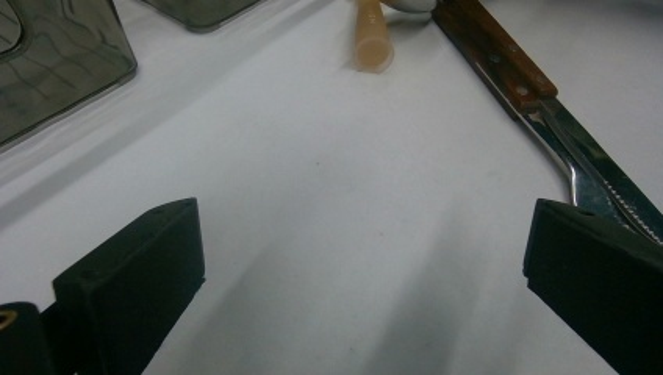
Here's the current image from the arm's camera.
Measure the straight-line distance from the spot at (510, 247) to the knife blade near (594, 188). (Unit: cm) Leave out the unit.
5.3

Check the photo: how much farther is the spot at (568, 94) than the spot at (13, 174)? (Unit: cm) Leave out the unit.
6.7

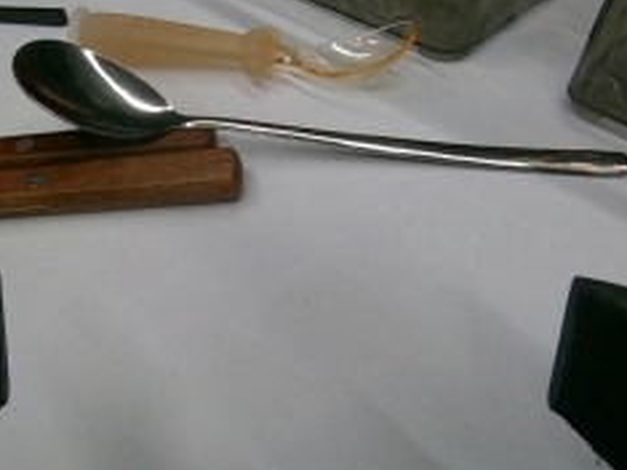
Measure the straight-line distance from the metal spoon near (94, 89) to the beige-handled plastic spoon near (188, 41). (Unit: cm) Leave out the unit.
5.5

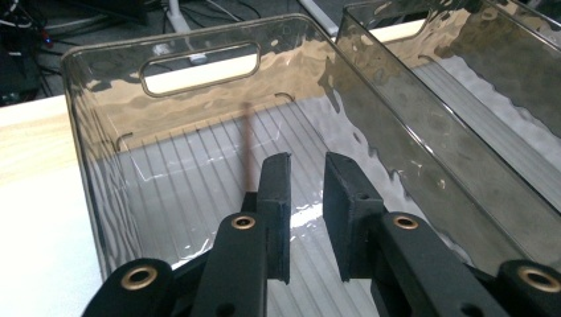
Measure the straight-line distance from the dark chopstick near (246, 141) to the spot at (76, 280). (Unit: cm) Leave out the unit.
13.7

